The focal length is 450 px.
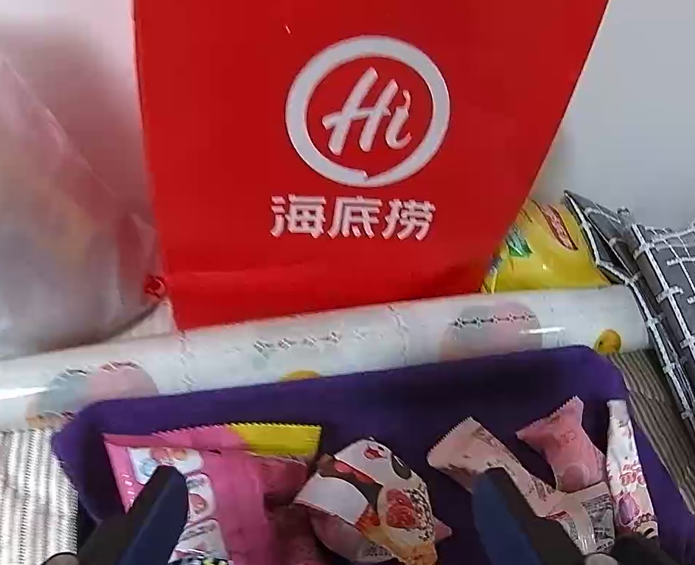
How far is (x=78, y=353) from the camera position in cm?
21.7

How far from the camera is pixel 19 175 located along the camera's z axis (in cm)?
18.2

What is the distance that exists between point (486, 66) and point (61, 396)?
0.28m

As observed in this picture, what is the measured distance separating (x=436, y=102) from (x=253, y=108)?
0.09 meters

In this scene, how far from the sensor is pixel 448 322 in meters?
0.28

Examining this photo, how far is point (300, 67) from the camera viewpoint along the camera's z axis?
195 millimetres

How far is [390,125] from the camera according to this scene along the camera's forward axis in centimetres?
22.6

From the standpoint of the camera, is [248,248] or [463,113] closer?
[463,113]

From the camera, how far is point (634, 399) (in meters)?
0.31

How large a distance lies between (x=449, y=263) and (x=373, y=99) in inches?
5.07

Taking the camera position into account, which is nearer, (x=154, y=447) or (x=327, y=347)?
(x=154, y=447)

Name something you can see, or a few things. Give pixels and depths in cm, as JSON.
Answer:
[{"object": "purple fabric bin", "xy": [360, 392], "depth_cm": 24.6}, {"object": "red paper bag", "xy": [360, 122], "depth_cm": 22.2}, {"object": "pink packet", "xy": [259, 528], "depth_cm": 15.1}, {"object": "wrapped roll", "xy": [229, 358], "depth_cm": 23.3}, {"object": "panda snack packet", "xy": [375, 506], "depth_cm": 15.1}]

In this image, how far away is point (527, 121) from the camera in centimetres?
23.3

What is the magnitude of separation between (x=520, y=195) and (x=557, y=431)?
0.486ft

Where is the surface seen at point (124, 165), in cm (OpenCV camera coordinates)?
(-16.3, -9.2, 30.2)

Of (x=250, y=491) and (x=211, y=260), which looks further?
(x=211, y=260)

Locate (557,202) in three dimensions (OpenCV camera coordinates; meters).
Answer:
(0.220, -0.090, 0.439)

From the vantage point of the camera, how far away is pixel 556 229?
0.39 m
